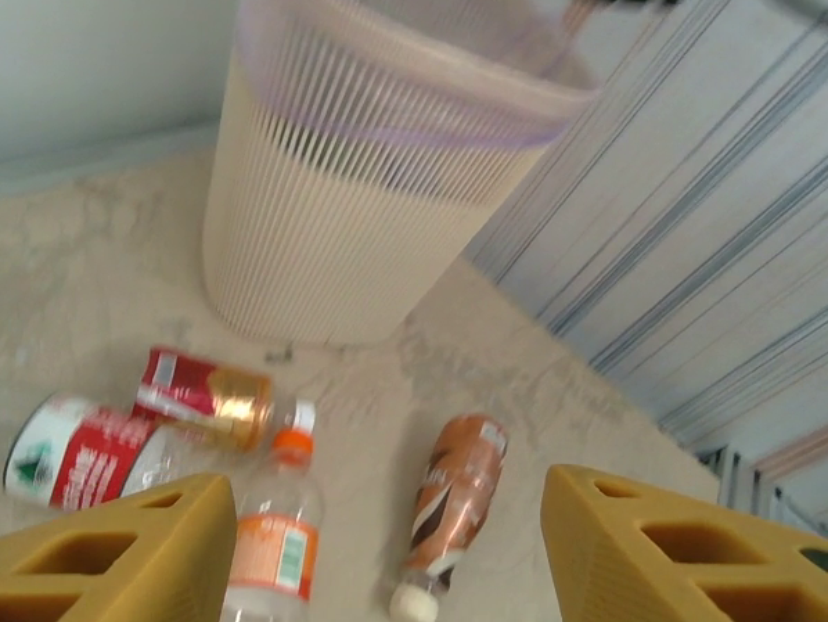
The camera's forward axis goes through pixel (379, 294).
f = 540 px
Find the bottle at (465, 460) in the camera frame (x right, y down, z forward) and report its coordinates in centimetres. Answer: (6.8, 13.0, 42.2)
